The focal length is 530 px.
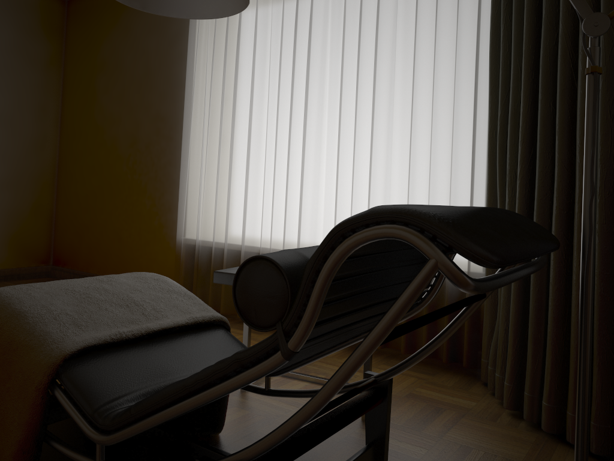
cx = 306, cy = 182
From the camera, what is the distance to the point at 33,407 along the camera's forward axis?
3.94 ft

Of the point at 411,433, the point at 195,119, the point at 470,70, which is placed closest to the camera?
the point at 411,433

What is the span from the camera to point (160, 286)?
68.5 inches

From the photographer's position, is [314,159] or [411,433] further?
[314,159]

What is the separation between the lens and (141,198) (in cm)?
404

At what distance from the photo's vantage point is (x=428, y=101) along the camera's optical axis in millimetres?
2690

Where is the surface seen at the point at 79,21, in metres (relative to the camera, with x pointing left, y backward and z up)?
(1.99, -4.62, 1.40)

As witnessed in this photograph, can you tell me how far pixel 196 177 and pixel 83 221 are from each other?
145cm

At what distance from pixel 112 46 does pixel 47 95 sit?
815 millimetres

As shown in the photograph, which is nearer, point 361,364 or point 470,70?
point 361,364

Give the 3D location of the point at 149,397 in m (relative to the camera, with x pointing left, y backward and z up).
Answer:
(0.32, -1.07, -0.43)

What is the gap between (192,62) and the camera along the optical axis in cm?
367

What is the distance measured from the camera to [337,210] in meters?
2.92

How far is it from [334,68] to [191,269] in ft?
5.46

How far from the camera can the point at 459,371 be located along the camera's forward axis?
2.55 m

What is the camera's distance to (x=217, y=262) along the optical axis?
3430 mm

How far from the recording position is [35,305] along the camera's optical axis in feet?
4.58

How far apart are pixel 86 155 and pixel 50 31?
1170 millimetres

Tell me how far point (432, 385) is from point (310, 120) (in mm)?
1541

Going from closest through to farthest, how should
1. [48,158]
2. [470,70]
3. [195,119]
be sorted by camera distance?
[470,70] < [195,119] < [48,158]

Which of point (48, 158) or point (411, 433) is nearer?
point (411, 433)

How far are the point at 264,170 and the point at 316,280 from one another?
8.20 ft

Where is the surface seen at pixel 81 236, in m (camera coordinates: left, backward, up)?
(1.90, -4.46, -0.45)
